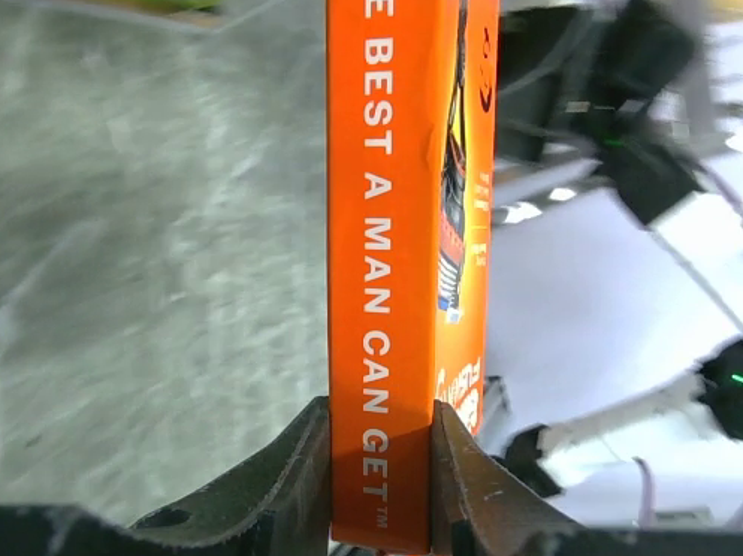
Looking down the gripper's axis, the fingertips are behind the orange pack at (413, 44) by 3.5 cm.
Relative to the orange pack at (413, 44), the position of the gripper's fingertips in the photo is lower.
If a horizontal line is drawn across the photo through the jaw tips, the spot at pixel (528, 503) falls below it.
